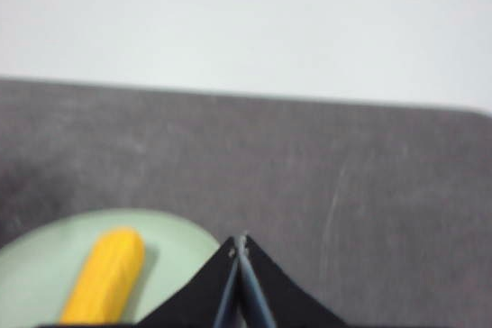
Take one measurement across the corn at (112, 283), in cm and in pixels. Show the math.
Physical span ~ 4.1 cm
Opposite edges: (82, 269), (131, 292)
Apparent span = sqrt((131 - 82)**2 + (292 - 269)**2) = 54 px
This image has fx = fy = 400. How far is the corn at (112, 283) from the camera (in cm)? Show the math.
Distance = focal length * physical span / apparent span = 400 * 4.1 / 54 = 30.4 cm
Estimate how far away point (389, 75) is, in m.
0.75
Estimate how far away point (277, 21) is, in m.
0.73
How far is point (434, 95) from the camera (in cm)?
75.8
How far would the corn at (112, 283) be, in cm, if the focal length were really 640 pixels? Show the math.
Distance = focal length * physical span / apparent span = 640 * 4.1 / 54 = 48.6 cm
